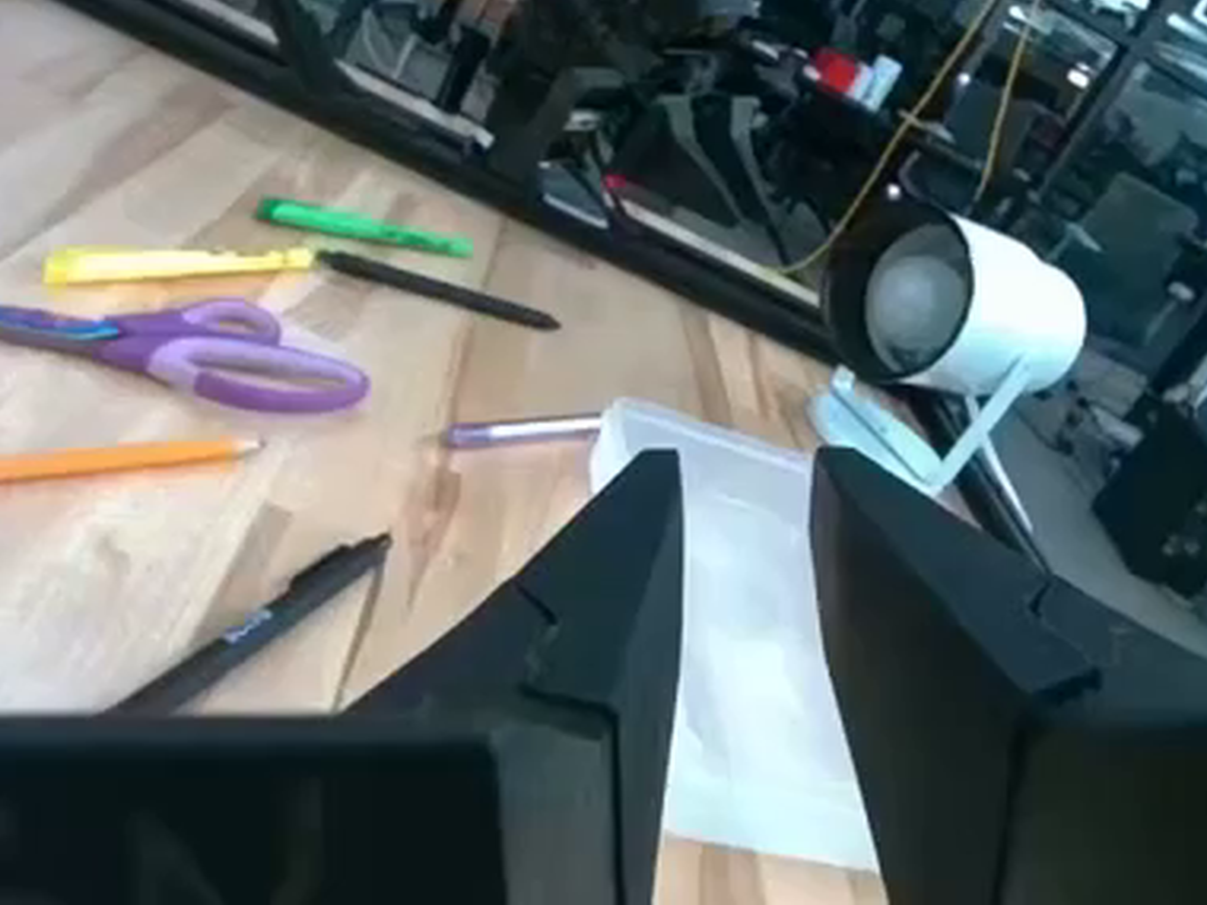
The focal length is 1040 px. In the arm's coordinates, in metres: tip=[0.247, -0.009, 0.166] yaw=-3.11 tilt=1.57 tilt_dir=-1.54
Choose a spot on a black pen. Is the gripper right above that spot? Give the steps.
Black pen: at (328, 576)
Going straight down, the gripper lands: below the picture
Offset right in the picture ≈ -0.051 m
Offset up in the picture ≈ 0.185 m
Picture right, in the arm's axes = (cos(yaw), sin(yaw)) = (cos(-3.11), sin(-3.11)) = (-1.000, -0.032)
Picture up, in the arm's axes = (-sin(yaw), cos(yaw)) = (0.032, -1.000)
Move = offset right * picture right + offset up * picture up = -0.051 * (-1.000, -0.032) + 0.185 * (0.032, -1.000) = (0.057, -0.183) m
Target = tip + move = (0.247, -0.009) + (0.057, -0.183) = (0.304, -0.192) m
Distance to move = sqrt(0.057^2 + (-0.183)^2) = 0.192 m
Lined up (within 0.02 m)? 0.192 >= 0.02, so no
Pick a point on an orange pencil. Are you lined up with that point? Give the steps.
Orange pencil: at (80, 462)
Going straight down, the gripper lands: below the picture
Offset right in the picture ≈ -0.137 m
Offset up in the picture ≈ 0.193 m
Picture right, in the arm's axes = (cos(yaw), sin(yaw)) = (cos(-3.11), sin(-3.11)) = (-1.000, -0.032)
Picture up, in the arm's axes = (-sin(yaw), cos(yaw)) = (0.032, -1.000)
Move = offset right * picture right + offset up * picture up = -0.137 * (-1.000, -0.032) + 0.193 * (0.032, -1.000) = (0.143, -0.189) m
Target = tip + move = (0.247, -0.009) + (0.143, -0.189) = (0.390, -0.198) m
Distance to move = sqrt(0.143^2 + (-0.189)^2) = 0.237 m
Lined up (within 0.02 m)? 0.237 >= 0.02, so no
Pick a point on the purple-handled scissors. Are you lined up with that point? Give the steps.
Purple-handled scissors: at (208, 344)
Going straight down, the gripper lands: below the picture
Offset right in the picture ≈ -0.134 m
Offset up in the picture ≈ 0.277 m
Picture right, in the arm's axes = (cos(yaw), sin(yaw)) = (cos(-3.11), sin(-3.11)) = (-1.000, -0.032)
Picture up, in the arm's axes = (-sin(yaw), cos(yaw)) = (0.032, -1.000)
Move = offset right * picture right + offset up * picture up = -0.134 * (-1.000, -0.032) + 0.277 * (0.032, -1.000) = (0.143, -0.273) m
Target = tip + move = (0.247, -0.009) + (0.143, -0.273) = (0.390, -0.282) m
Distance to move = sqrt(0.143^2 + (-0.273)^2) = 0.308 m
Lined up (within 0.02 m)? 0.308 >= 0.02, so no
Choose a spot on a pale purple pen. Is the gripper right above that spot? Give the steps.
Pale purple pen: at (474, 433)
Going straight down, the gripper lands: below the picture
Offset right in the picture ≈ -0.025 m
Offset up in the picture ≈ 0.316 m
Picture right, in the arm's axes = (cos(yaw), sin(yaw)) = (cos(-3.11), sin(-3.11)) = (-1.000, -0.032)
Picture up, in the arm's axes = (-sin(yaw), cos(yaw)) = (0.032, -1.000)
Move = offset right * picture right + offset up * picture up = -0.025 * (-1.000, -0.032) + 0.316 * (0.032, -1.000) = (0.035, -0.315) m
Target = tip + move = (0.247, -0.009) + (0.035, -0.315) = (0.282, -0.324) m
Distance to move = sqrt(0.035^2 + (-0.315)^2) = 0.317 m
Lined up (within 0.02 m)? 0.317 >= 0.02, so no
